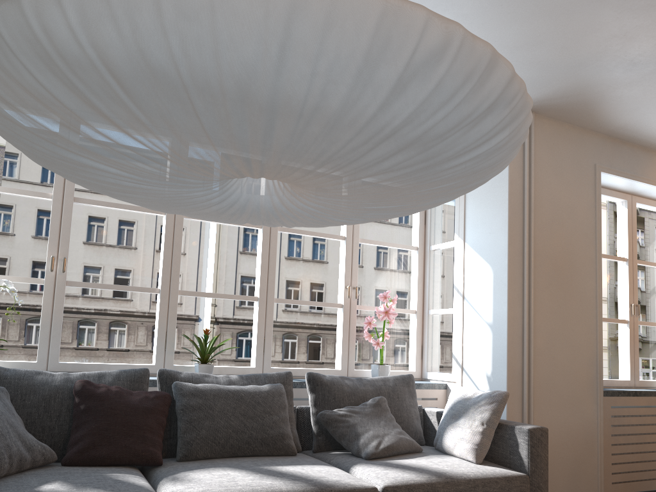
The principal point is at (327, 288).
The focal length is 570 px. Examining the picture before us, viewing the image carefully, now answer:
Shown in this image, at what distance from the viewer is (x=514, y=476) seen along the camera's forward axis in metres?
3.03

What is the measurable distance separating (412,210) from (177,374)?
1.95 m

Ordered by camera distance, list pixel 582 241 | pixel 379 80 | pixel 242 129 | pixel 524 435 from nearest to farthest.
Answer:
1. pixel 379 80
2. pixel 242 129
3. pixel 524 435
4. pixel 582 241

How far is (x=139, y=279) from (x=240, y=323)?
11.3 metres

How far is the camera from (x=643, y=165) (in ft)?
15.3

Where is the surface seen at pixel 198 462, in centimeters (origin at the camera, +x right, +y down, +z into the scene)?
(-65, 87, 285)

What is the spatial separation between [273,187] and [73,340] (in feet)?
191

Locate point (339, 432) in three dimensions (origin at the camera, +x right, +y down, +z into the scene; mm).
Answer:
(65, 833, 3289)

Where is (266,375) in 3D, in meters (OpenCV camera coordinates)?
(-0.37, 0.53, 3.45)

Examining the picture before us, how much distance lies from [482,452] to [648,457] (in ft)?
6.75

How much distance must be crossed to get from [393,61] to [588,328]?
3.73 m

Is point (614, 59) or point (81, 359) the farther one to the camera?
point (81, 359)

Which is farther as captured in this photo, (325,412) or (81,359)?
(81,359)

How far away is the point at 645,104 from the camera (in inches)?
153

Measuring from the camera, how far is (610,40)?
312 cm

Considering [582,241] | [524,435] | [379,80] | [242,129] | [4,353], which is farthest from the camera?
[4,353]

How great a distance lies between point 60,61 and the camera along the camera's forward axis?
1045 millimetres

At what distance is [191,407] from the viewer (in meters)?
2.99

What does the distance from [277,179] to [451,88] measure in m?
0.53

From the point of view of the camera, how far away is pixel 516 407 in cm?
383

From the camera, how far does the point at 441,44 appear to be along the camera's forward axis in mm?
1030

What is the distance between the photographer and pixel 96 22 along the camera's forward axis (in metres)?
0.97

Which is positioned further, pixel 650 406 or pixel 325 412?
pixel 650 406
